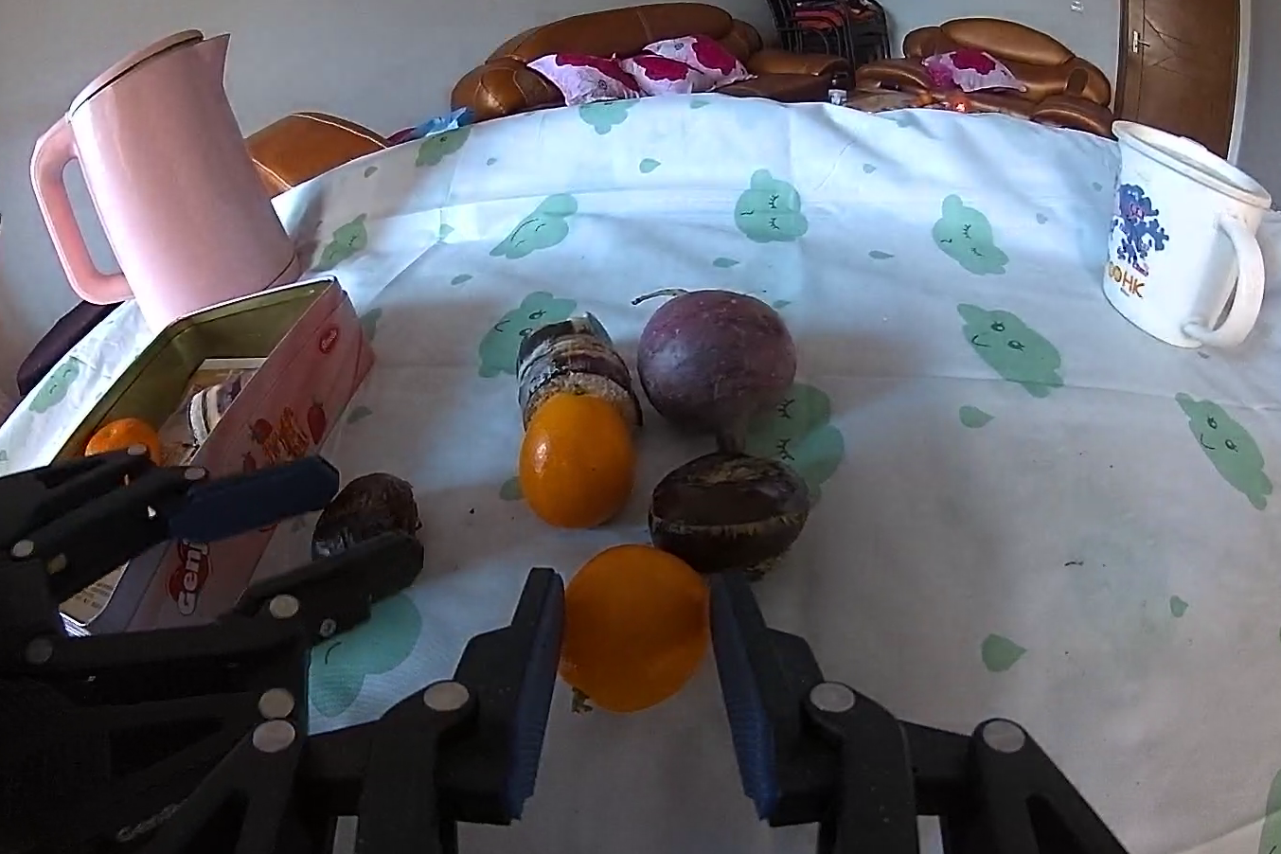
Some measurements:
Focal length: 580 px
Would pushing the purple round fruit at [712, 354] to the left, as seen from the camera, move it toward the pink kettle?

yes

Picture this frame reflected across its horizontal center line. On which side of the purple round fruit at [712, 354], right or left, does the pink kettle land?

left

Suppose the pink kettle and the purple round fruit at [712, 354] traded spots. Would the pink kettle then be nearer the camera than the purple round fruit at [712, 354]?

yes

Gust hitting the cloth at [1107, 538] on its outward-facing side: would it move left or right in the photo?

left

